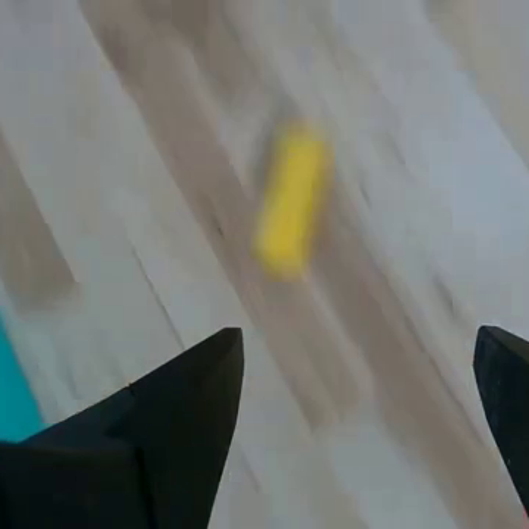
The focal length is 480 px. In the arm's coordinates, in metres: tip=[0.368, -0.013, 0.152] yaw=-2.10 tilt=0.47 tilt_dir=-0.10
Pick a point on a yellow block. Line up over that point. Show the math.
Yellow block: pixel (300, 178)
Spot straight below the gripper: (395, 319)
Gap right in the picture ≈ -0.049 m
Gap up in the picture ≈ 0.077 m
Picture right, in the arm's axes = (cos(yaw), sin(yaw)) = (cos(-2.10), sin(-2.10)) = (-0.505, -0.863)
Picture up, in the arm's axes = (-sin(yaw), cos(yaw)) = (0.863, -0.505)
Move = gap right · picture right + gap up · picture up = -0.049 · (-0.505, -0.863) + 0.077 · (0.863, -0.505) = (0.091, 0.003) m
Target = tip + move = (0.368, -0.013) + (0.091, 0.003) = (0.459, -0.010) m
Length of the move = √(0.091² + 0.003²) = 0.091 m
Lined up to begin with (within 0.02 m)? 0.091 ≥ 0.02, so no
